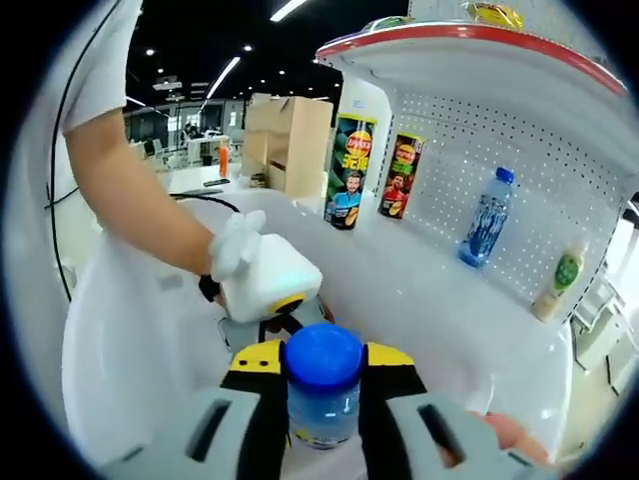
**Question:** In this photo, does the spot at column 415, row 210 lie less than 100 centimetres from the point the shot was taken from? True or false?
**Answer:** True.

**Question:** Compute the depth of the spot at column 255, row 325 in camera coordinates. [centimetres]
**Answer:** 16.0 centimetres.

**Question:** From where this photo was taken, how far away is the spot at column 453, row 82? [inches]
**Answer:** 11.3 inches.

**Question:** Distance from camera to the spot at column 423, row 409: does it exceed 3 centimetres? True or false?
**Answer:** True.

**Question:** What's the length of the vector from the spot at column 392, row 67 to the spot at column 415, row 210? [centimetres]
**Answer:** 39.0 centimetres.

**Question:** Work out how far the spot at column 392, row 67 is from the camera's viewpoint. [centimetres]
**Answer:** 33.6 centimetres.

